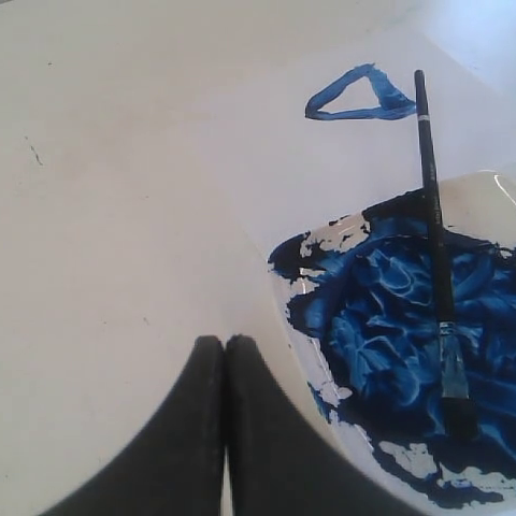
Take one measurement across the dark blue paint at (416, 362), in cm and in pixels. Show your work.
Real size ≈ 22.0 cm
Endpoints: (416, 192), (416, 489)
Apparent size = 489 - 192 = 297 px
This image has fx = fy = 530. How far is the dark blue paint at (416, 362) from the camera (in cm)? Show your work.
Depth = focal length * real size / apparent size = 530 * 22.0 / 297 = 39.3 cm
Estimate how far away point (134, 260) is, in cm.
42.2
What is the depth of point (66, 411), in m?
0.354
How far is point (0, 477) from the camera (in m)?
0.331
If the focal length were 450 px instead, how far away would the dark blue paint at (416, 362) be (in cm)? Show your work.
Depth = focal length * real size / apparent size = 450 * 22.0 / 297 = 33.3 cm
